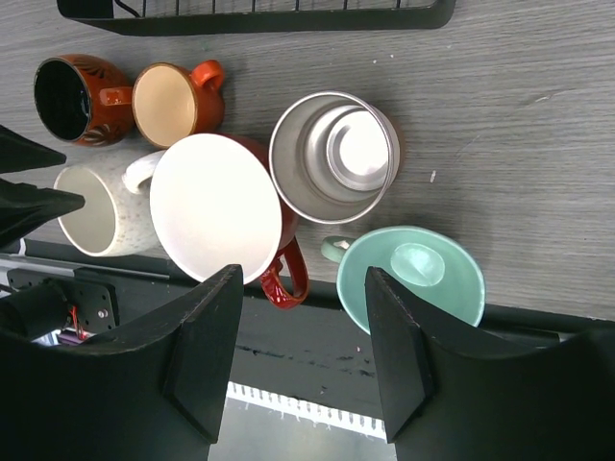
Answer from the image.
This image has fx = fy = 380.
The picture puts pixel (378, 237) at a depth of 0.25 meters.
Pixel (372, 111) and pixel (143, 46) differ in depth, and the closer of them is pixel (372, 111).
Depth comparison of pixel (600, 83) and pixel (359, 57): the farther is pixel (359, 57).
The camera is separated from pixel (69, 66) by 0.33 meters.
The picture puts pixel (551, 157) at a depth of 0.25 meters.
